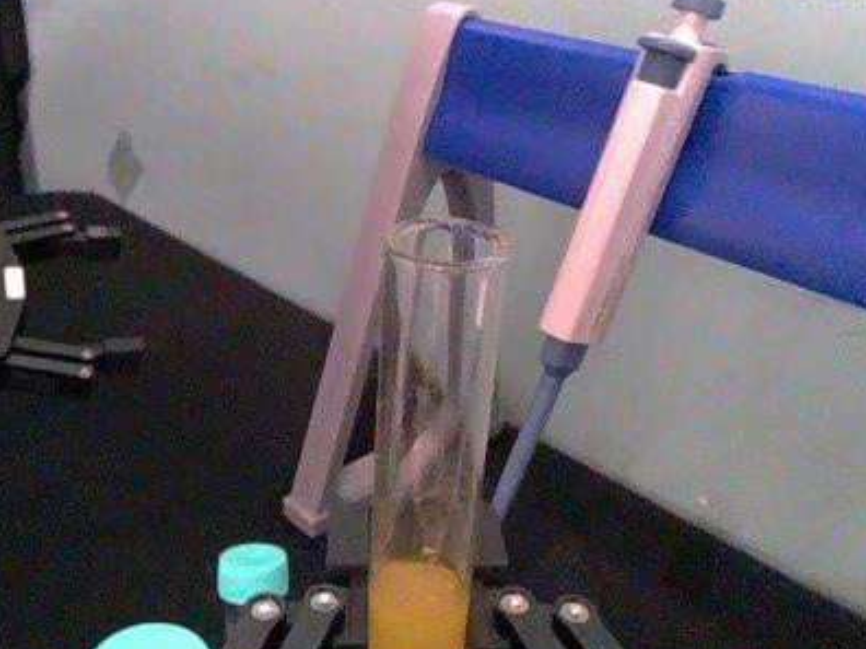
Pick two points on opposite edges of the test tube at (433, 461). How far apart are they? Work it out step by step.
Real size: about 1.5 cm
Opposite edges: (377, 456), (482, 466)
Size in pixels = sqrt((482 - 377)^2 + (466 - 456)^2) = 105 px
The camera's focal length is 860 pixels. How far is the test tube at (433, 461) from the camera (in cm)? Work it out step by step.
Distance = focal length * real size / size in pixels = 860 * 1.5 / 105 = 12.3 cm
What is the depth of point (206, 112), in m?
0.74
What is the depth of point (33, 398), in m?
0.55
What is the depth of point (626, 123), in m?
0.31
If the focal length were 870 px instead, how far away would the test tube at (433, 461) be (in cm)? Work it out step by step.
Distance = focal length * real size / size in pixels = 870 * 1.5 / 105 = 12.4 cm
